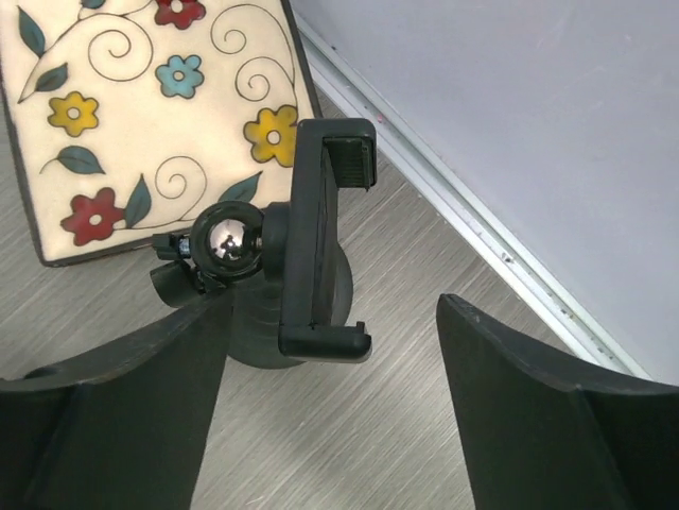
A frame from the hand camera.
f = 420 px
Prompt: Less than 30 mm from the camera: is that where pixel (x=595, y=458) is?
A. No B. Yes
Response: A.

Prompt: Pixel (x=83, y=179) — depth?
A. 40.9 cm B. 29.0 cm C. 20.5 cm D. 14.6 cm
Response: B.

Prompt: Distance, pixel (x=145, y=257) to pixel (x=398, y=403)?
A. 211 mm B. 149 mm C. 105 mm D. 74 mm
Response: A.

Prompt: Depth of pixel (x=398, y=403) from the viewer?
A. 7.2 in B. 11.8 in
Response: B.

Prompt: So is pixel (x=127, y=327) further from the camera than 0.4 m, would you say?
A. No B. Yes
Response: A.

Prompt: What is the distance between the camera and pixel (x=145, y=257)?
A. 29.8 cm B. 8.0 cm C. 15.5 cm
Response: A.

